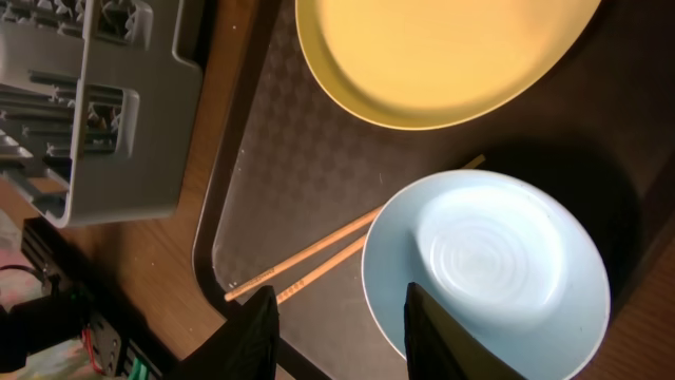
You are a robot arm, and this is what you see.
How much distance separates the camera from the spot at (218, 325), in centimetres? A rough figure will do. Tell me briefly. Looks like 35 cm.
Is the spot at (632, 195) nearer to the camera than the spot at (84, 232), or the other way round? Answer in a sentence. The spot at (632, 195) sits closer.
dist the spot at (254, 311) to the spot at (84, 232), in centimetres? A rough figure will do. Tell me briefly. Roughly 52 cm.
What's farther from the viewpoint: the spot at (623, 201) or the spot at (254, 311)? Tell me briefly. Looks like the spot at (623, 201).
